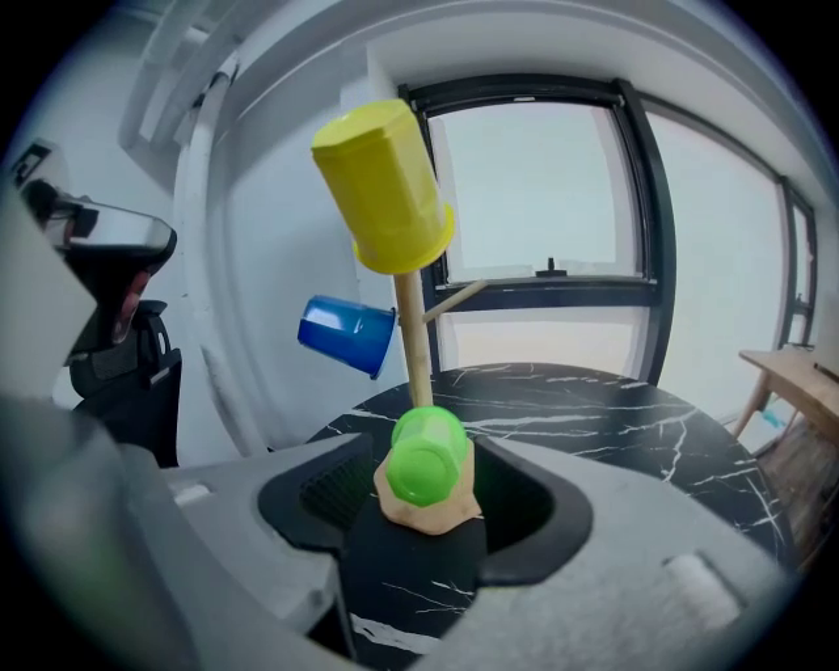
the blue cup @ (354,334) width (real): 48mm
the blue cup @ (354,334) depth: 152mm
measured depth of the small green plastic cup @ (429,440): 85mm
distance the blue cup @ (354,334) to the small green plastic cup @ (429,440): 101mm
